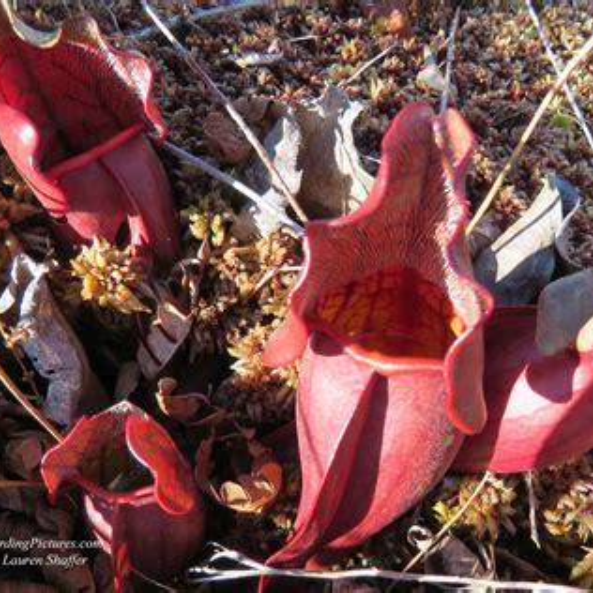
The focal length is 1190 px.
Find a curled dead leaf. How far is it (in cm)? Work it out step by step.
Pixel: (49, 342)
Edges: (14, 259), (81, 413)
Span in the image = √((81 − 14)² + (413 − 259)²) = 168 px
True span ≈ 5.2 cm
Depth = focal length × true span / span in the image = 1190 × 5.2 / 168 = 36.8 cm
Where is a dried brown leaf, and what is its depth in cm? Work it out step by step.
Pixel: (244, 481)
Edges: (196, 455), (278, 492)
Span in the image = √((278 − 196)² + (492 − 455)²) = 90 px
True span ≈ 2.7 cm
Depth = focal length × true span / span in the image = 1190 × 2.7 / 90 = 35.7 cm
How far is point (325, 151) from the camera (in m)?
0.389
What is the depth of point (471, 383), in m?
0.306
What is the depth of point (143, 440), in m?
0.332
